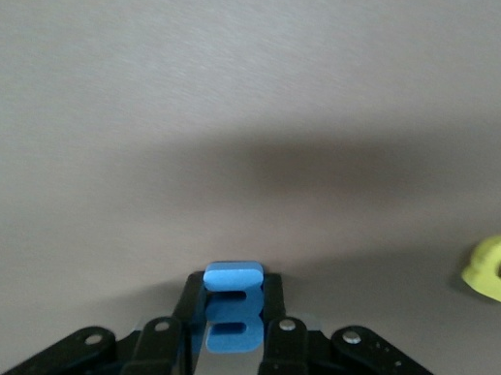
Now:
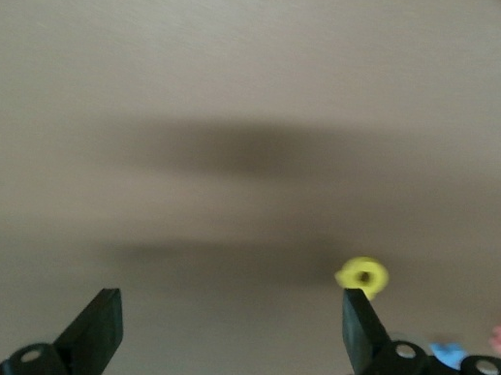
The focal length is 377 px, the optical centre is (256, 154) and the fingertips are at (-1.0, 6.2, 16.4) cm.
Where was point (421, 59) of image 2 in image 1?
out of view
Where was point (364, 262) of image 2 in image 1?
[500, 245]
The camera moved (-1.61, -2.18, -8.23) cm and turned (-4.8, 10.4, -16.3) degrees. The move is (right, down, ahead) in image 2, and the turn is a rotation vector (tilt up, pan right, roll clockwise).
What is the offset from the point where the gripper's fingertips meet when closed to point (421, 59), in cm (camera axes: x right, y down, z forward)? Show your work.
In image 1: out of view, so can't triangulate
Depth ≈ 22.0 cm
Right of the camera = (x - centre x) · depth / focal length = (421 - 256) · 22.0 / 377 = 9.6 cm
Down from the camera = (y - centre y) · depth / focal length = (59 - 154) · 22.0 / 377 = -5.5 cm
Offset = (right, down, depth) - fingertips = (9.6, -5.5, 22.0) - (-1.0, 6.2, 16.4) = (10.6, -11.7, 5.6) cm
Would the fingertips close on that exact spot? no
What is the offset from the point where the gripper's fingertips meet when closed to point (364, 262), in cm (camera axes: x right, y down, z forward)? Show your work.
In image 1: (500, 245)
Lens distortion: too large to triangulate
Depth ≈ 24.4 cm
Right of the camera = (x - centre x) · depth / focal length = (364 - 256) · 24.4 / 377 = 7.0 cm
Down from the camera = (y - centre y) · depth / focal length = (262 - 154) · 24.4 / 377 = 7.0 cm
Offset = (right, down, depth) - fingertips = (7.0, 7.0, 24.4) - (-1.0, 6.2, 16.4) = (8.0, 0.8, 8.0) cm
Would the fingertips close on that exact spot? no
